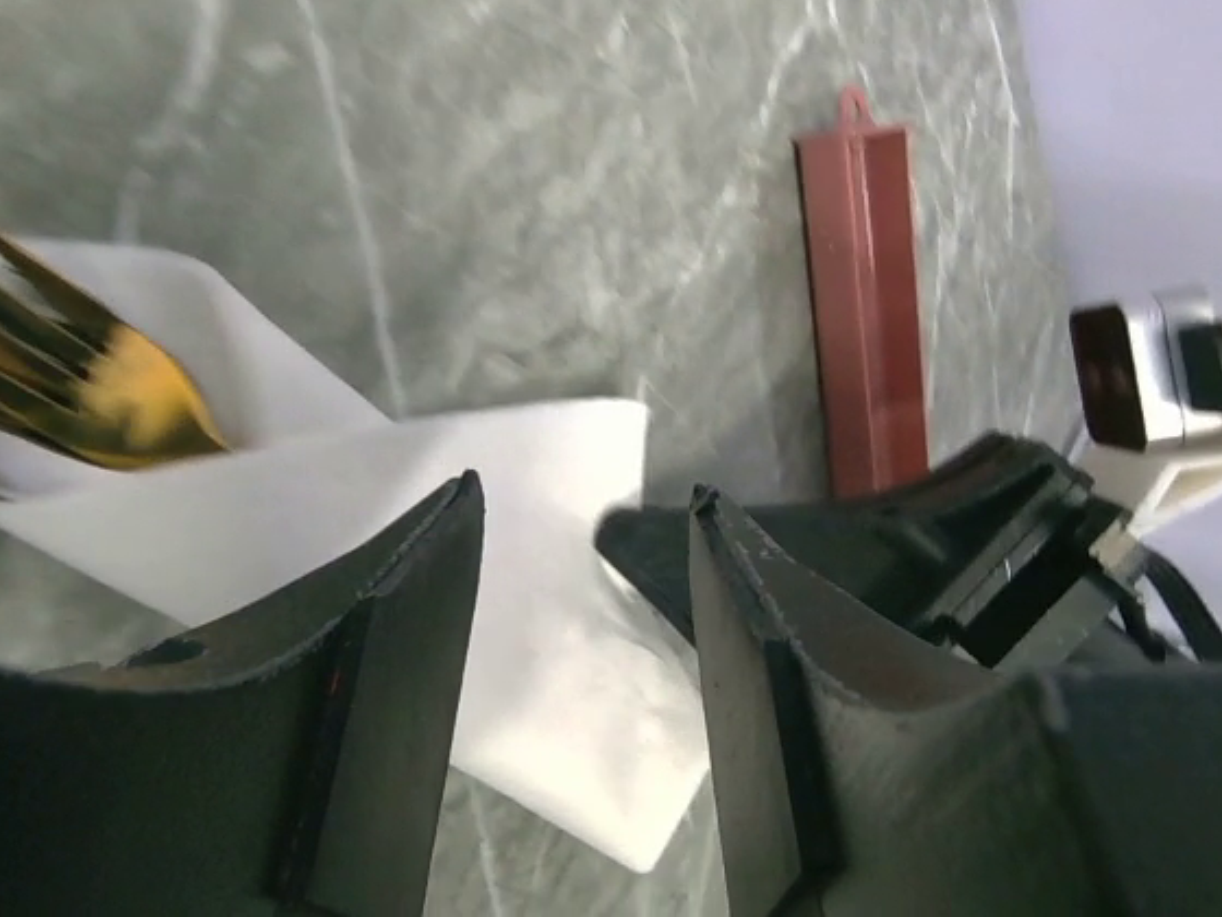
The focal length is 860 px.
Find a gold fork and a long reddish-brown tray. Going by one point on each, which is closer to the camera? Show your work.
Gold fork: at (68, 380), depth ≈ 14.8 cm
Long reddish-brown tray: at (854, 164), depth ≈ 30.4 cm
Depths: 14.8 < 30.4
Closer to the camera: gold fork
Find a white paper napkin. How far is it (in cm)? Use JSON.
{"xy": [579, 725], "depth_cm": 23.4}
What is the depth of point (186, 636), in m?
0.082
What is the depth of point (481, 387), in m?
0.220
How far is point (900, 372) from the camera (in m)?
0.340
